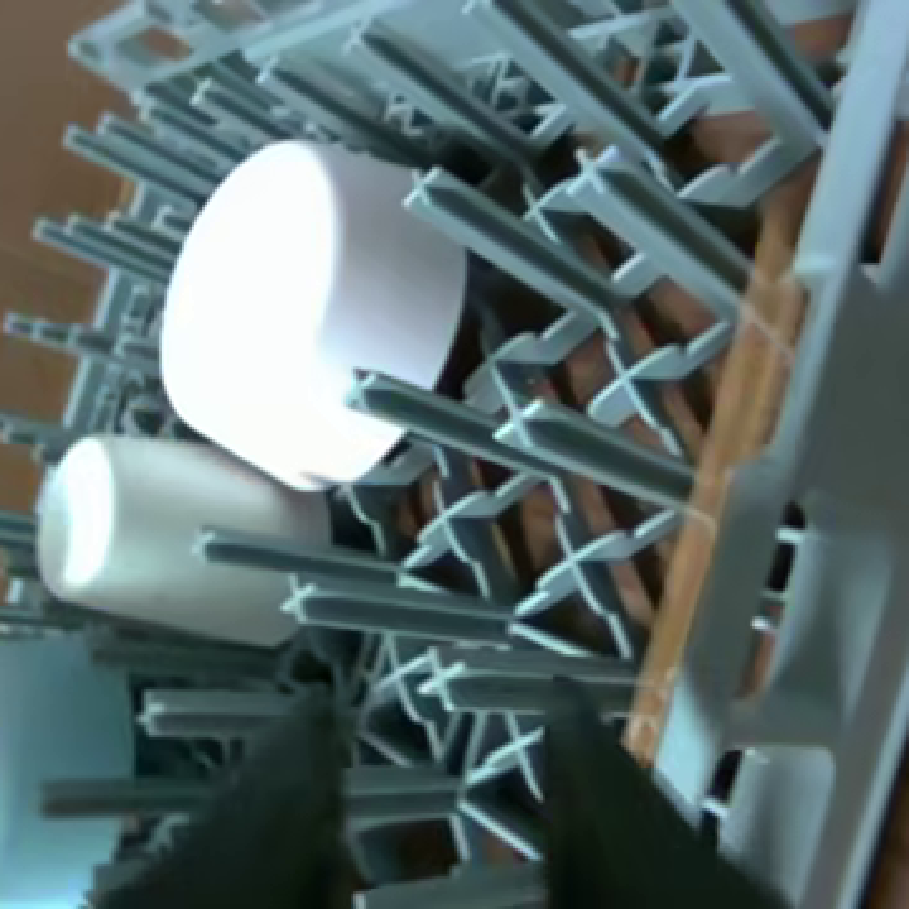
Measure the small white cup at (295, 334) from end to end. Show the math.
Actual span ≈ 9.9 cm
Edges: (230, 451), (392, 166)
Span in pixels = sqrt((392 - 230)^2 + (451 - 166)^2) = 328 px
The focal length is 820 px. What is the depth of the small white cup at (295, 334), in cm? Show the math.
Distance from the camera = focal length * actual span / span in pixels = 820 * 9.9 / 328 = 24.8 cm
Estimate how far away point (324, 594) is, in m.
0.20
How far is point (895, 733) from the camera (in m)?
0.15
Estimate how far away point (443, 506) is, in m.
0.27
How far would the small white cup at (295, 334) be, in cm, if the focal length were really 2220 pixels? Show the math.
Distance from the camera = focal length * actual span / span in pixels = 2220 * 9.9 / 328 = 67.0 cm
